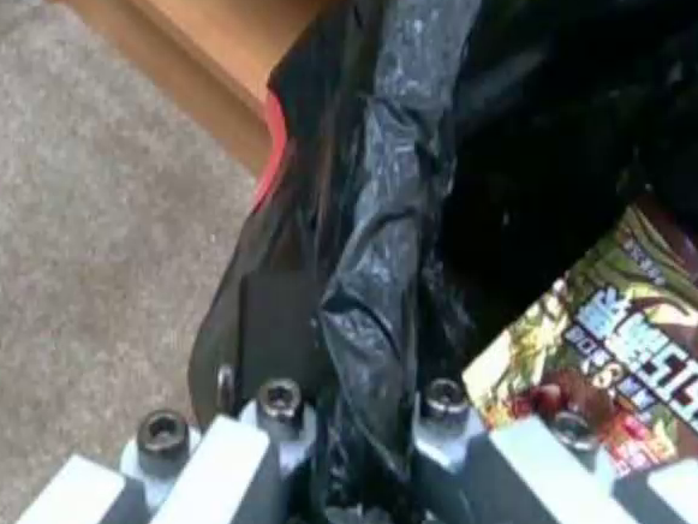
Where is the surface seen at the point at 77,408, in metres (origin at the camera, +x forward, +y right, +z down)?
(0.376, -0.184, 0.074)

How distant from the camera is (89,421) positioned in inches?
14.84

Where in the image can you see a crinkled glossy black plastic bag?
[415,105]

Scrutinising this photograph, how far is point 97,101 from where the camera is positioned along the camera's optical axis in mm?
520

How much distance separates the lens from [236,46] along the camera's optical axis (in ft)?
1.815

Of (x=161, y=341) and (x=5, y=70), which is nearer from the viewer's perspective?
(x=161, y=341)

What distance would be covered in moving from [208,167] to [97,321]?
0.575ft

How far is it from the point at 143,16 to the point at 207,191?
0.468 feet

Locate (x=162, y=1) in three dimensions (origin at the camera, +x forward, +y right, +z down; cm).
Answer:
(53.3, -17.6, -18.4)

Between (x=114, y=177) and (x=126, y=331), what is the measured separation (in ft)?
0.394

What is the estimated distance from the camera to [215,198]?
53.5 centimetres

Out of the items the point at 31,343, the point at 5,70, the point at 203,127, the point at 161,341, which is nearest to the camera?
the point at 31,343

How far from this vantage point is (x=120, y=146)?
1.668 ft

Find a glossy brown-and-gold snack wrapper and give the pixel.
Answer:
(655,358)

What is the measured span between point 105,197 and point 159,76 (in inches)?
5.27

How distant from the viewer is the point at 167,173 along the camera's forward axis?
1.706 feet

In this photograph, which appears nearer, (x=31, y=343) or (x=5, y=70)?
(x=31, y=343)

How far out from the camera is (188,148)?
548mm

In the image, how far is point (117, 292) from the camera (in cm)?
43.5
